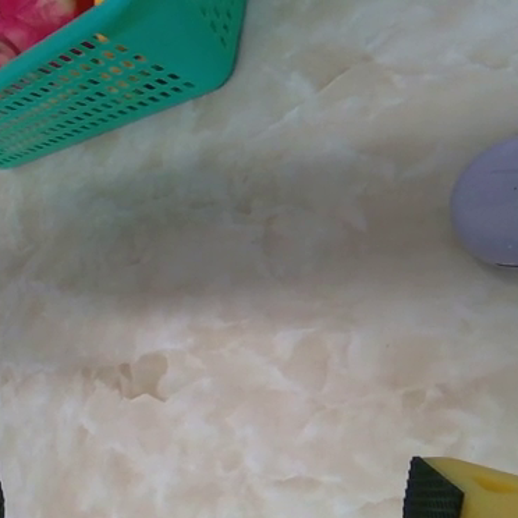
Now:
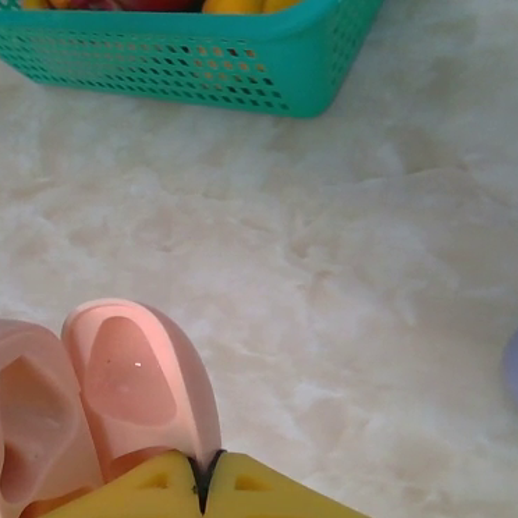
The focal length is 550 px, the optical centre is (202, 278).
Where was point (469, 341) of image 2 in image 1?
[422, 220]
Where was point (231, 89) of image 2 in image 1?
[138, 92]
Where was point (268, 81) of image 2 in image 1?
[157, 67]
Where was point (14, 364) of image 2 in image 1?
moved
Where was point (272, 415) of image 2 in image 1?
[260, 374]
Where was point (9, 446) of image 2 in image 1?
moved
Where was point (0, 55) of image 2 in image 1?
out of view
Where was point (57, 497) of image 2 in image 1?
moved
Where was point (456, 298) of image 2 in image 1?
[396, 185]
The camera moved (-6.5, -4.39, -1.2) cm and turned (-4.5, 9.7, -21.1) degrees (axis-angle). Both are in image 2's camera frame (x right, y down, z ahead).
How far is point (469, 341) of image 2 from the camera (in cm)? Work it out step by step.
Same point in image 1: (422, 220)
Lens distortion: small
Without the rotation = (422, 220) rotated by (4.5, -9.7, 21.1) degrees = (336, 244)
Disparity in x = 336 − 469 = -133 px
Pixels from centre = 336 − 202 = 134 px
Depth = (focal length × move right − pixels from centre × move ahead) / disparity = (550 × (-6.5) − 134 × (-1.2)) / (-133) = (-3575 − (-160.8)) / (-133) = -3414.2 / (-133) = 25.7 cm
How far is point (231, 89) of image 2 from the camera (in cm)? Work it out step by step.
Same point in image 1: (138, 92)
Lens distortion: small
Without the rotation = (138, 92) rotated by (4.5, -9.7, 21.1) degrees = (124, 9)
Disparity in x = 124 − 231 = -107 px
Pixels from centre = 124 − 202 = -78 px
Depth = (focal length × move right − pixels from centre × move ahead) / disparity = (550 × (-6.5) − (-78) × (-1.2)) / (-107) = (-3575 − 93.6) / (-107) = -3668.6 / (-107) = 34.3 cm
